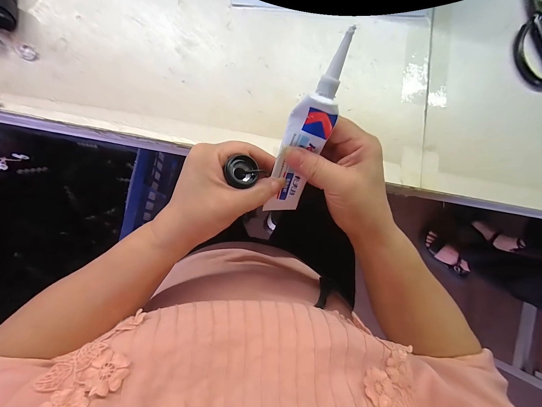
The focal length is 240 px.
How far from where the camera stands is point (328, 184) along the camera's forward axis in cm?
19.9

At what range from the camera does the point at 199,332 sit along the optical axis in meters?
0.19

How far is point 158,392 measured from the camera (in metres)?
0.16

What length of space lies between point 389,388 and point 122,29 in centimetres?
42.6

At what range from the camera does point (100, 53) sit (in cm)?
26.1

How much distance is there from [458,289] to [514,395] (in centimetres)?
106.3

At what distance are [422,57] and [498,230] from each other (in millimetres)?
1006

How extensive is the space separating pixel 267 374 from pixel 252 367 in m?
0.01

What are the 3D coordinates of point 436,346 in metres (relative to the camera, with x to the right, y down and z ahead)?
(0.174, 0.150, 0.254)

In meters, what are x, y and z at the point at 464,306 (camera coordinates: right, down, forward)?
(0.928, 0.495, 1.162)

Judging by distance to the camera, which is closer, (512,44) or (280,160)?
(280,160)

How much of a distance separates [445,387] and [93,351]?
26.2cm

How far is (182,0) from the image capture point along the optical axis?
0.28m

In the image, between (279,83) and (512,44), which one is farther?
(512,44)

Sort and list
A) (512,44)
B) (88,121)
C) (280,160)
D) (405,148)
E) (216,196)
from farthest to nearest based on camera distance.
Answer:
(512,44)
(405,148)
(88,121)
(280,160)
(216,196)

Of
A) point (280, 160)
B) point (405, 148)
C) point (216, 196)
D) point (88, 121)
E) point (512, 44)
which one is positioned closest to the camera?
point (216, 196)

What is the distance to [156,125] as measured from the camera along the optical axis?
0.832ft

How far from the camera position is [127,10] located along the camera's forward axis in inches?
10.55

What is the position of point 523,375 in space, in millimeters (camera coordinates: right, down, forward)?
(816, 555, 782)

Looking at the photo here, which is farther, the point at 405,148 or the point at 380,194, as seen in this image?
the point at 405,148

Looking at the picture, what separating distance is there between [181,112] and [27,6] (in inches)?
7.91

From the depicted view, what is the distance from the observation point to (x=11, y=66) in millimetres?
248

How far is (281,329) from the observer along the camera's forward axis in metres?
0.20
